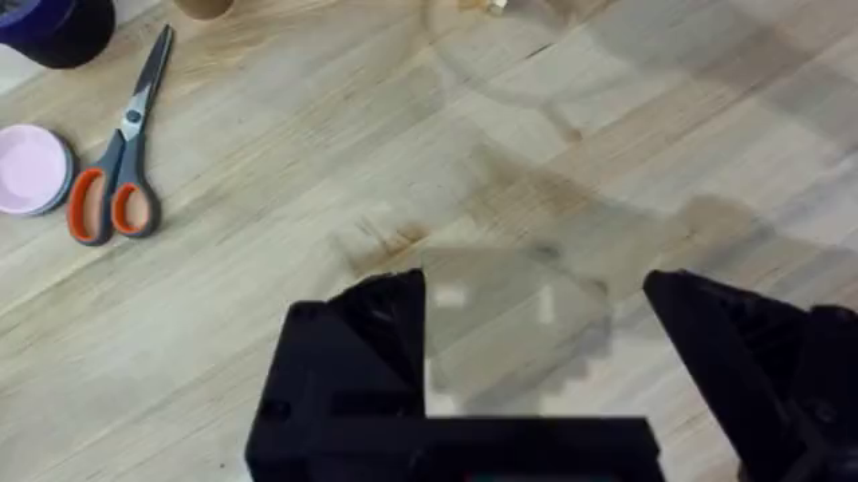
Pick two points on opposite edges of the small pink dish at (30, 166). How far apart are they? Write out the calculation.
Physical span ≈ 7.8 cm
Edges: (38, 126), (38, 214)
Span in the image = 214 − 126 = 88 px
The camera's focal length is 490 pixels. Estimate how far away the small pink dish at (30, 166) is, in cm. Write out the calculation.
Depth = focal length × physical span / span in the image = 490 × 7.8 / 88 = 43.4 cm
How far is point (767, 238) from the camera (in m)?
0.421
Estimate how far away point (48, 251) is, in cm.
43.5
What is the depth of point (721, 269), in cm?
41.9
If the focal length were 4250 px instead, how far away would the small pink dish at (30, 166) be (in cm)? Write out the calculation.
Depth = focal length × physical span / span in the image = 4250 × 7.8 / 88 = 376.7 cm
